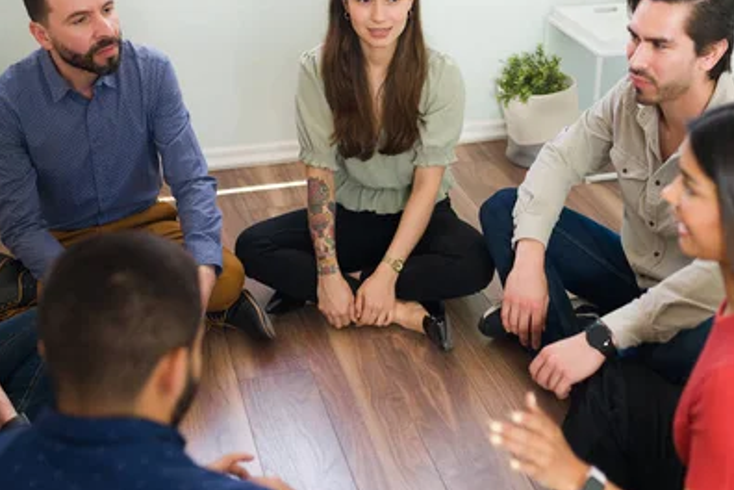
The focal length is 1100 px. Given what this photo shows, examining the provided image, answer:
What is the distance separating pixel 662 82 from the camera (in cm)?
227

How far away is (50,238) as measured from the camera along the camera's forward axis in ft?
8.50

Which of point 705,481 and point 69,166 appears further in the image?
point 69,166

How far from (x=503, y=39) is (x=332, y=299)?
4.61 ft

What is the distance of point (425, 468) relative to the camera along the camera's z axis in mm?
2295

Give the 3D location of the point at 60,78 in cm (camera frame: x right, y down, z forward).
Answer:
(-71, -38, 257)

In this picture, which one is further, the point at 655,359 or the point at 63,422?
the point at 655,359

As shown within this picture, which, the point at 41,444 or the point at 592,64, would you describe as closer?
the point at 41,444

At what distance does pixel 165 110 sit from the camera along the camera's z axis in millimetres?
2667

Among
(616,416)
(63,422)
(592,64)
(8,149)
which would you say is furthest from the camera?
(592,64)

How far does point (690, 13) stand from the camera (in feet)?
7.33

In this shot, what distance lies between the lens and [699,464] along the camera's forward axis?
55.3 inches

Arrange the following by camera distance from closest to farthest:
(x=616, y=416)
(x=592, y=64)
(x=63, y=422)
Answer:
1. (x=63, y=422)
2. (x=616, y=416)
3. (x=592, y=64)

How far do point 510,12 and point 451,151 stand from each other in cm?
113

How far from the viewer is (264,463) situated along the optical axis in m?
2.34

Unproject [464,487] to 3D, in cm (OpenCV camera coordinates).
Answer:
(20, 49, 224)

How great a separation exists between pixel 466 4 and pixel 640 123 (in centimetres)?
135

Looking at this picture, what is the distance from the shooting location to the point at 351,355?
2689 millimetres

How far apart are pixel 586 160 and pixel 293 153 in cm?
135

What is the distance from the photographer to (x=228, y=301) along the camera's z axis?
2742mm

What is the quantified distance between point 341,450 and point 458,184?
1358 millimetres

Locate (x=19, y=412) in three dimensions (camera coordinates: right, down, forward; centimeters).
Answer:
(-71, 34, 228)

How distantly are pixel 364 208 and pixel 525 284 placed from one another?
54 cm
